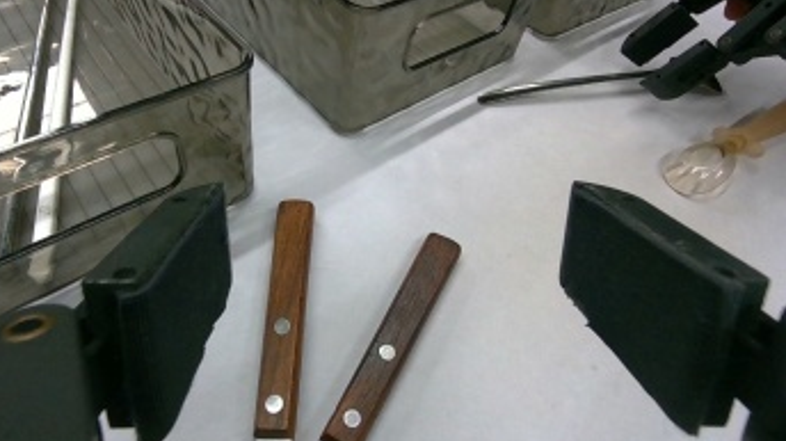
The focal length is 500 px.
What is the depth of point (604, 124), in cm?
29.8
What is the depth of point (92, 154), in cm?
15.8
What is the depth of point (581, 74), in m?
0.330
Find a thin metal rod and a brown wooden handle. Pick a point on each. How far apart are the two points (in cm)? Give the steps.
Thin metal rod: pixel (501, 94), depth: about 29.8 cm
Brown wooden handle: pixel (366, 391), depth: about 17.3 cm
Difference across the image: about 15.0 cm
Depth difference = 29.8 - 17.3 = 12.5 cm
Total distance = sqrt(difference across the image^2 + depth difference^2) = sqrt(15.0^2 + 12.5^2) = 19.5 cm
